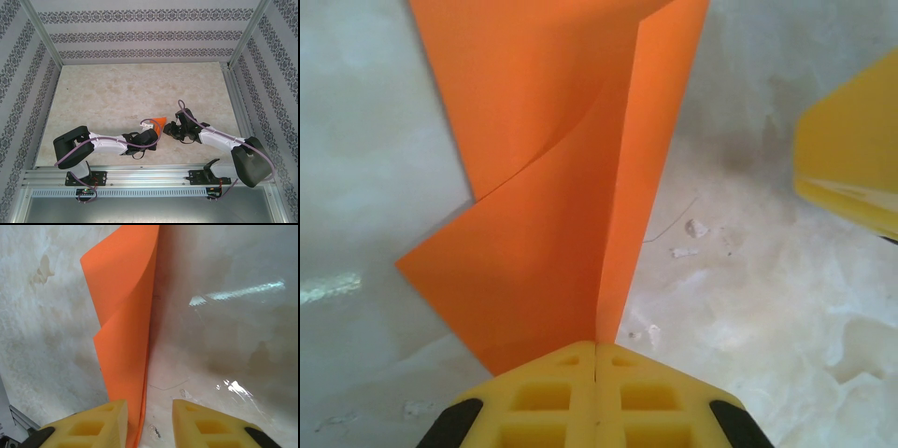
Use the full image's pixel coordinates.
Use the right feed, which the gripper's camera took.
- Test item: indicate whether the orange paper sheet at <552, 186> is located left or right of the gripper.
- Left
- At what distance from the camera does the orange paper sheet at <552, 186> appear? Answer in cm.
- 11 centimeters
